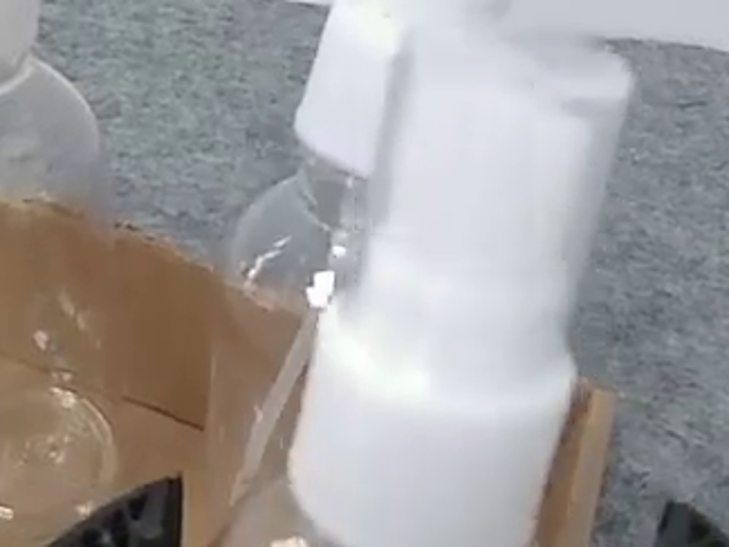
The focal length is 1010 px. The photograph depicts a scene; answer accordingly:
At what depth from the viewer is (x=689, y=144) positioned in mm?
393

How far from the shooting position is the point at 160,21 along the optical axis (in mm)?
427

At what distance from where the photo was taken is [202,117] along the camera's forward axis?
390 millimetres

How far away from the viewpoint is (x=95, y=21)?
424mm
